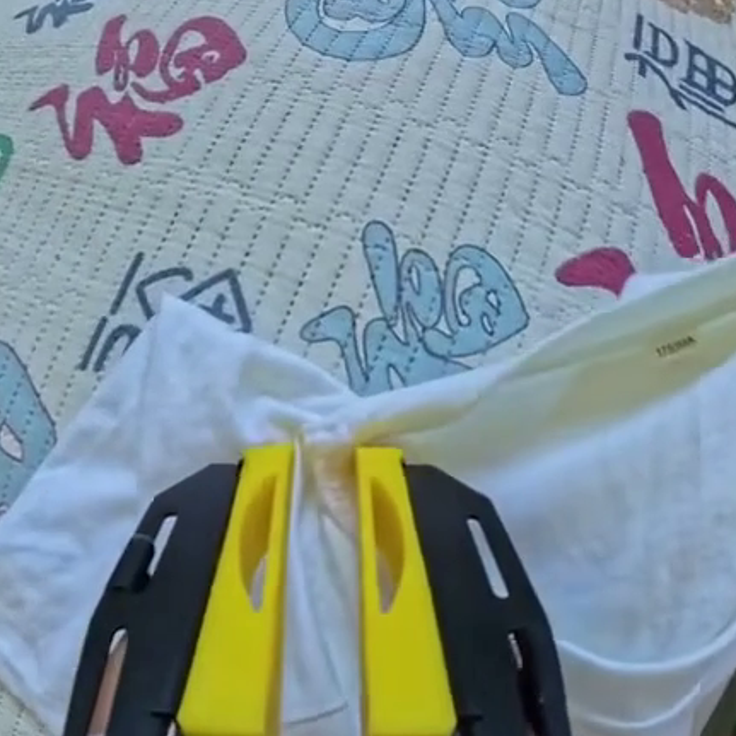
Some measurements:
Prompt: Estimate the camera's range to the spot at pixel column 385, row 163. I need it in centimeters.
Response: ~23 cm

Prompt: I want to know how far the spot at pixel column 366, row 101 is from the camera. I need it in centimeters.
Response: ~24 cm

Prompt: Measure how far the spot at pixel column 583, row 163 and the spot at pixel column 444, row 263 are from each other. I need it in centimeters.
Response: ~10 cm

